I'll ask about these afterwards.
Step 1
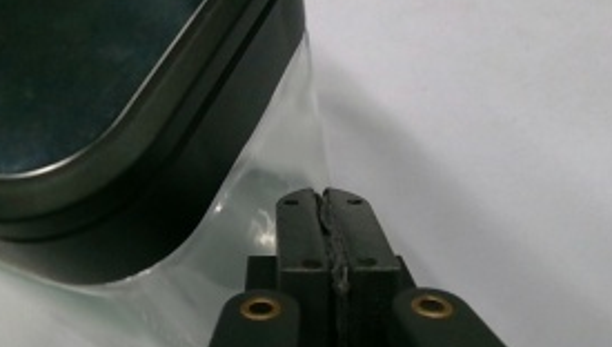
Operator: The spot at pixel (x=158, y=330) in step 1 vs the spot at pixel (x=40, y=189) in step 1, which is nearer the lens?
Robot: the spot at pixel (x=40, y=189) in step 1
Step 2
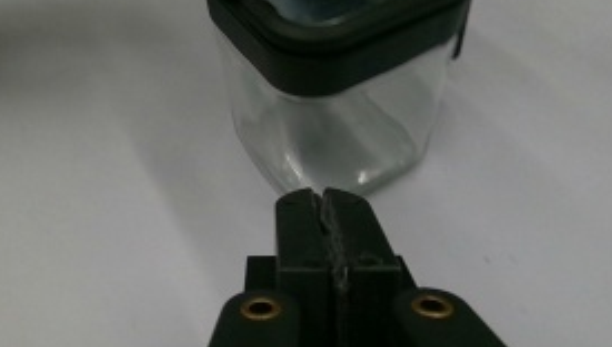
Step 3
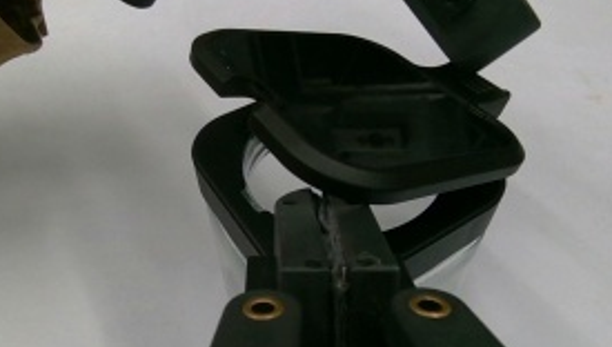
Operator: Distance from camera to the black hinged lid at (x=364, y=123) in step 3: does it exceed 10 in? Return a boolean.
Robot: false
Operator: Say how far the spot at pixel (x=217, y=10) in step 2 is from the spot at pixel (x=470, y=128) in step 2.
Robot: 5.1 in
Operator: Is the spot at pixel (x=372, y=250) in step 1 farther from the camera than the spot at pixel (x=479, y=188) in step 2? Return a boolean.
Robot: false
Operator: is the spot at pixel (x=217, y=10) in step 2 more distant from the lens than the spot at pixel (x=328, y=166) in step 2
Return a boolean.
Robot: false
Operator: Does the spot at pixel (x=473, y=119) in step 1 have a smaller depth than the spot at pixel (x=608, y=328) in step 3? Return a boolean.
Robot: true
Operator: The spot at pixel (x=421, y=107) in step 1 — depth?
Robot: 6.6 in
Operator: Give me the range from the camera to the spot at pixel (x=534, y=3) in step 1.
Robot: 7.6 in
